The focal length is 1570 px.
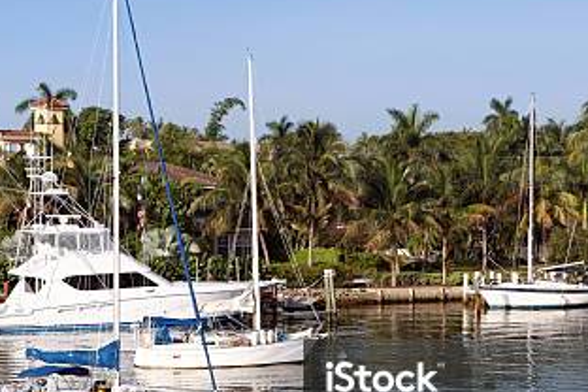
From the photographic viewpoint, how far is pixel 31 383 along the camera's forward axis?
48568 millimetres

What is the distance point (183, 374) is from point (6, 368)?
29.3ft

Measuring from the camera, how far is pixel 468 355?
74618 millimetres

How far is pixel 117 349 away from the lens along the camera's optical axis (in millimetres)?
47570

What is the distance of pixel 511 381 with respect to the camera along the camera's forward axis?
208 ft

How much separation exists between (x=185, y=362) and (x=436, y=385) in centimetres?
1045

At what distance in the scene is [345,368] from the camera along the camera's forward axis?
68055 mm

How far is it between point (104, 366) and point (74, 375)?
3.47 feet

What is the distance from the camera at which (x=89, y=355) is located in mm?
48996

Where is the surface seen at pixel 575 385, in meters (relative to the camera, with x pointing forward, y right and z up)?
(61.88, 11.02, -7.43)

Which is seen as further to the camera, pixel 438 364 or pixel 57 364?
pixel 438 364

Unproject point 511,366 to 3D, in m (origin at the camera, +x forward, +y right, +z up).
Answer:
(69.18, 9.54, -7.49)

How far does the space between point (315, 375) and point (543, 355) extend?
14.4 m

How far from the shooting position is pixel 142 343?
66.7 meters

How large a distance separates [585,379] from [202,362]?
613 inches

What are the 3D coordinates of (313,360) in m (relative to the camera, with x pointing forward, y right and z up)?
(70.98, 0.90, -7.48)

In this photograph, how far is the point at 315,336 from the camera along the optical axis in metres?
78.4

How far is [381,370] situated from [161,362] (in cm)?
1032

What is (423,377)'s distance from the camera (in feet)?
213
